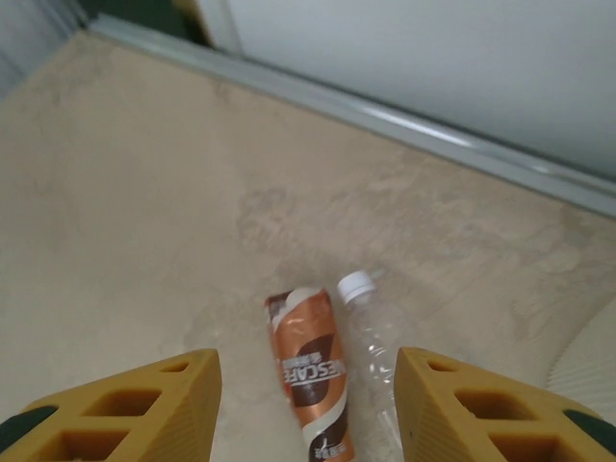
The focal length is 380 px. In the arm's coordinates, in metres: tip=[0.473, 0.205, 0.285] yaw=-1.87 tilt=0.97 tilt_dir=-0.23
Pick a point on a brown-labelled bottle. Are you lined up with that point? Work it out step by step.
Brown-labelled bottle: at (313, 380)
Where the gripper would land if it went straight down: (341, 412)
Error right in the image ≈ -0.020 m
Error up in the image ≈ 0.022 m
Image right, in the arm's axes = (cos(yaw), sin(yaw)) = (cos(-1.87), sin(-1.87)) = (-0.295, -0.956)
Image up, in the arm's axes = (-sin(yaw), cos(yaw)) = (0.956, -0.295)
Move = error right × image right + error up × image up = -0.020 × (-0.295, -0.956) + 0.022 × (0.956, -0.295) = (0.027, 0.013) m
Target = tip + move = (0.473, 0.205) + (0.027, 0.013) = (0.500, 0.218) m
Distance to move = √(0.027² + 0.013²) = 0.030 m
Lined up (within 0.02 m)? 0.030 ≥ 0.02, so no
